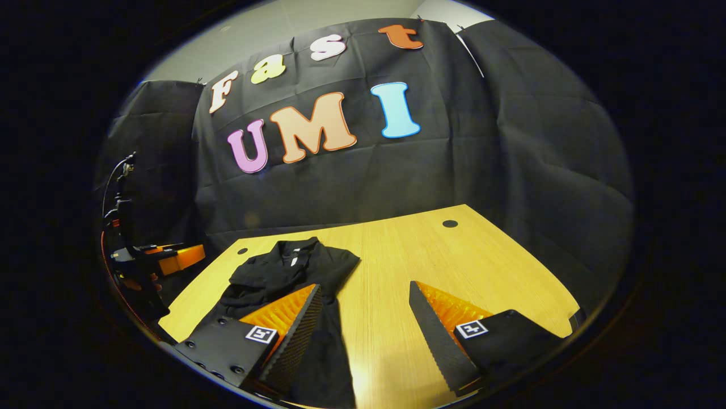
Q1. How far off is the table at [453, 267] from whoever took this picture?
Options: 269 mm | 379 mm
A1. 379 mm

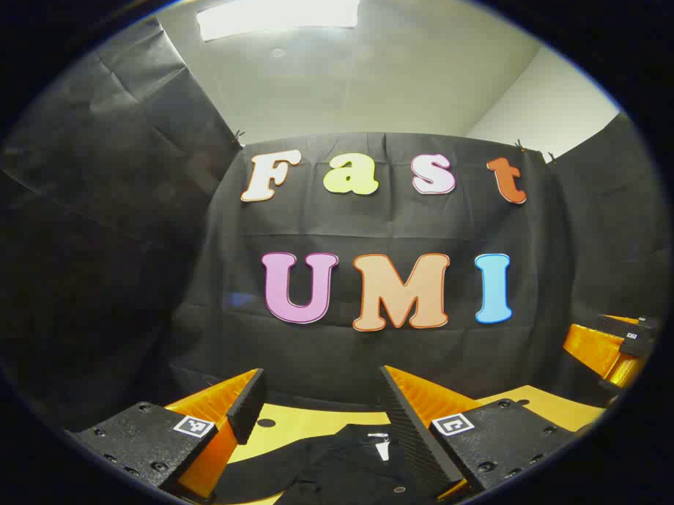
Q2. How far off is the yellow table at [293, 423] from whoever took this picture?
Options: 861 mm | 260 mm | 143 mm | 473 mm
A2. 473 mm

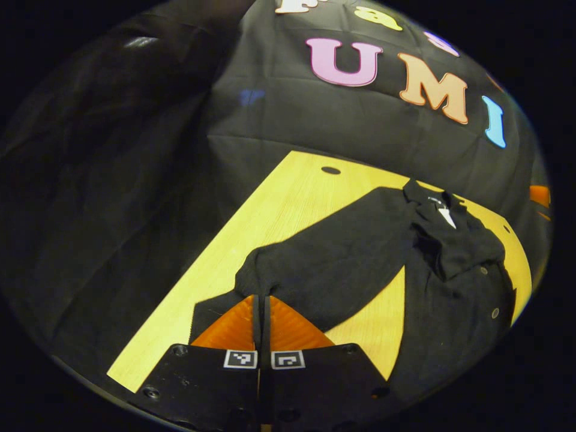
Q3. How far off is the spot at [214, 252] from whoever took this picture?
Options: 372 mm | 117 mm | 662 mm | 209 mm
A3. 209 mm

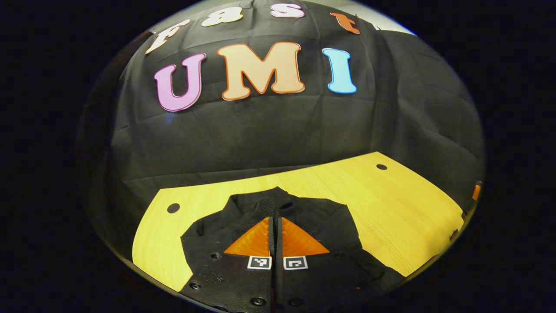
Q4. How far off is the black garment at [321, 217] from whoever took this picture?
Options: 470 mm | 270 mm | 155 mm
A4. 270 mm

